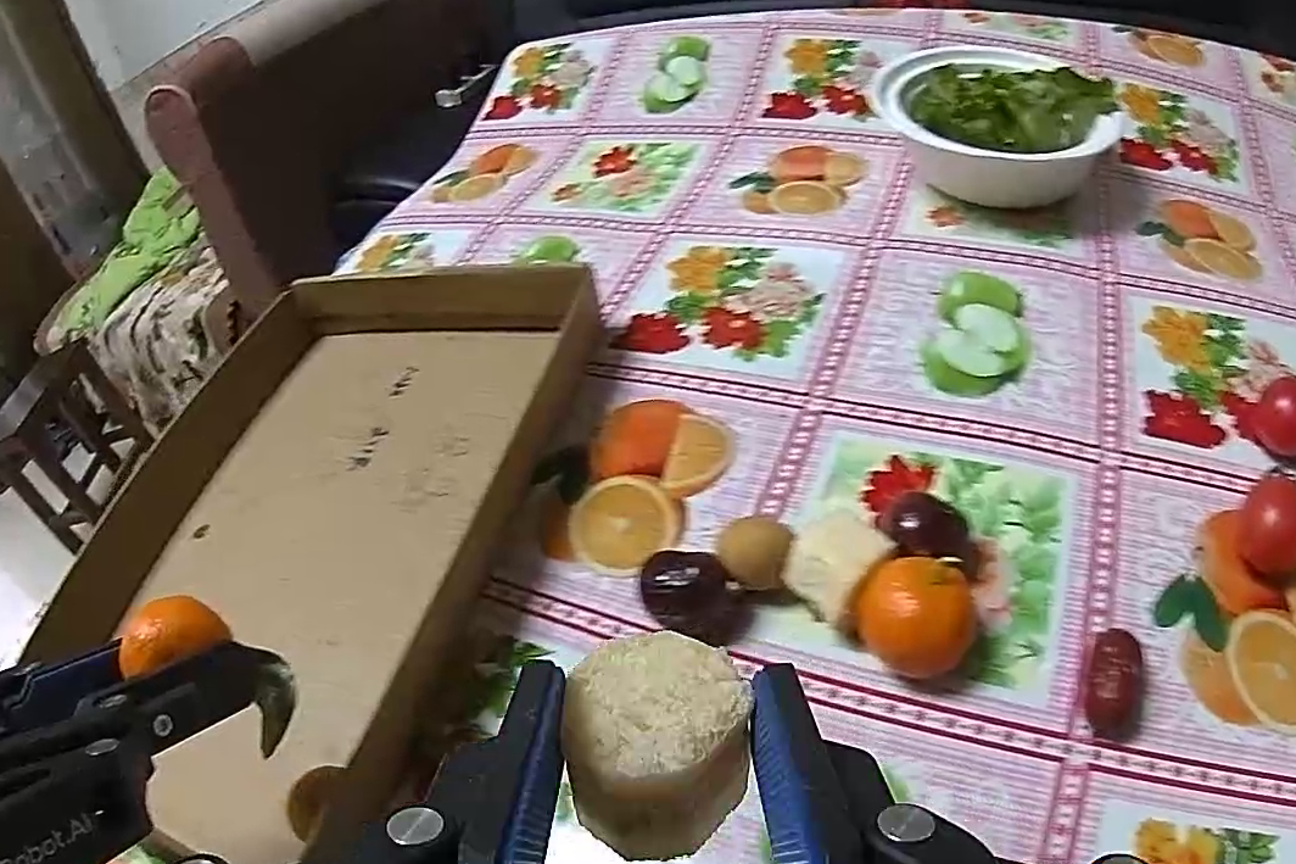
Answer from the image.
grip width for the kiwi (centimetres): 2.4
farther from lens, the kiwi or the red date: kiwi
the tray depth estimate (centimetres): 31.4
